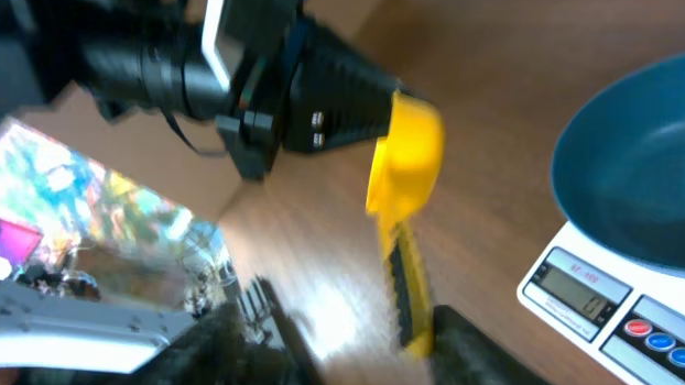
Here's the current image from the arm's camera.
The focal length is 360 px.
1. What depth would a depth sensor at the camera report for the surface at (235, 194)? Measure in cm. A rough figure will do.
96 centimetres.
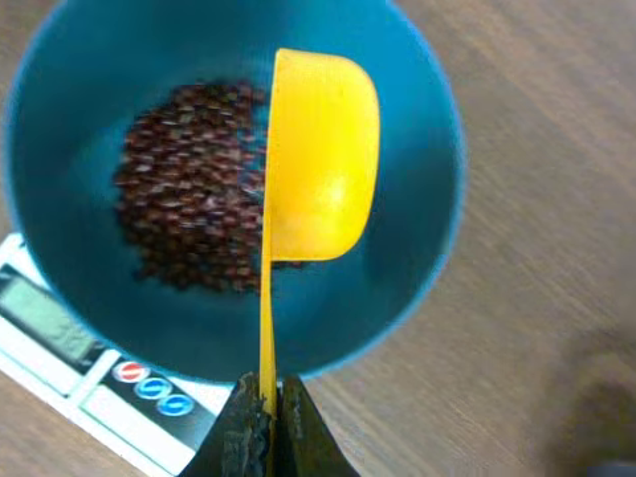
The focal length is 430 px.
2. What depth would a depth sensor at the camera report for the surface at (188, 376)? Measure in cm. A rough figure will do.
14 centimetres.
